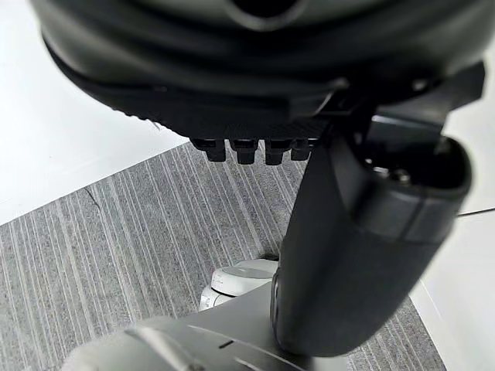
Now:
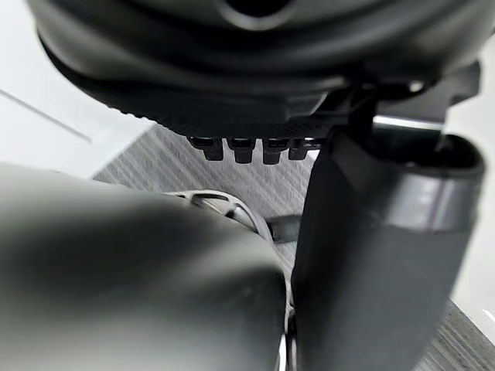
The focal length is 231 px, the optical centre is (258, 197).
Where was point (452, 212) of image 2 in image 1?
moved
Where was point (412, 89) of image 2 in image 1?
moved
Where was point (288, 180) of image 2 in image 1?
hidden
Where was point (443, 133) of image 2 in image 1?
on the gripper
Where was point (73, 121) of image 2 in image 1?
hidden
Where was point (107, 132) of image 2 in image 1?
hidden
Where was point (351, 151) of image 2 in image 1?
on the gripper
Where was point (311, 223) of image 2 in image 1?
on the gripper
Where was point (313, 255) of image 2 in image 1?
on the gripper
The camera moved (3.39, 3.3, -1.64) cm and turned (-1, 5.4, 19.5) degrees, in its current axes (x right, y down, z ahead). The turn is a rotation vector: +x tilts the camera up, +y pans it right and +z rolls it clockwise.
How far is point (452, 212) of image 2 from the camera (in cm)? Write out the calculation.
In image 1: it moved, so can't triangulate
Estimated depth: about 4.2 cm
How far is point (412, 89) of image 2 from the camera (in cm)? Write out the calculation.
In image 1: it moved, so can't triangulate
Estimated depth: about 4.7 cm
